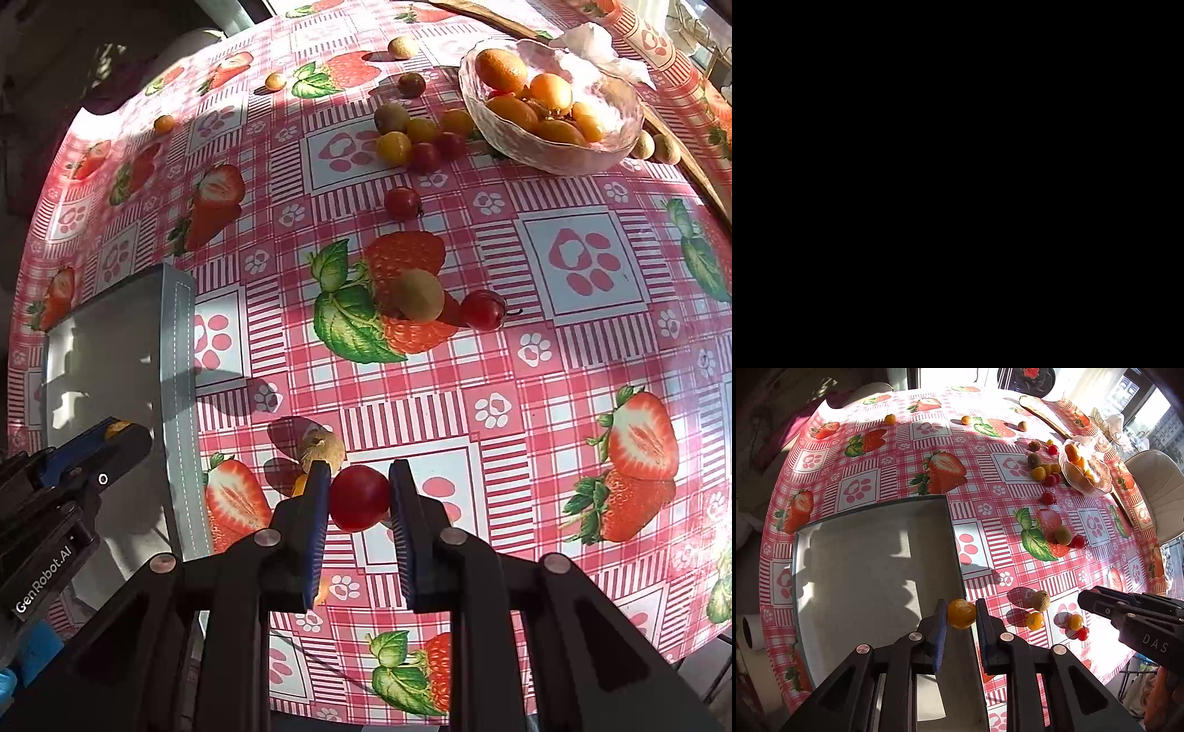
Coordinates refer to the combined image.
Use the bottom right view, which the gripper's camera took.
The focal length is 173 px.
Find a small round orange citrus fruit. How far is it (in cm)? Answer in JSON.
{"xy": [961, 613], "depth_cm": 11.1}
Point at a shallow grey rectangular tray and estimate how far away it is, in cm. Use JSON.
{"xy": [870, 550], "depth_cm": 19.1}
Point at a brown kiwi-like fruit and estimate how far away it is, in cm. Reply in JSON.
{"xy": [1040, 600], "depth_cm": 18.2}
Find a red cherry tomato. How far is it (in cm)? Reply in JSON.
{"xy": [1083, 633], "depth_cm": 18.3}
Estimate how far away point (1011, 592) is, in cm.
20.1
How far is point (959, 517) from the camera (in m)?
0.22
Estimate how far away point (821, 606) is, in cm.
16.5
